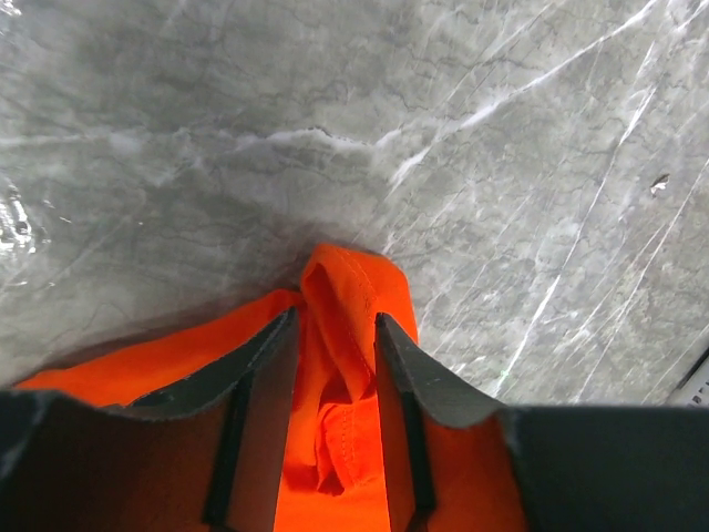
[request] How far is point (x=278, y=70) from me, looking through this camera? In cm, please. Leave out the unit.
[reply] 13.6
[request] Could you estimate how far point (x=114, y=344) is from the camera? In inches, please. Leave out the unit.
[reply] 5.9
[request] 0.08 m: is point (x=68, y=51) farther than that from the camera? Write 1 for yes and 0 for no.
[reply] 1
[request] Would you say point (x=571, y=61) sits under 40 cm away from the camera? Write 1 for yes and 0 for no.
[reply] 1
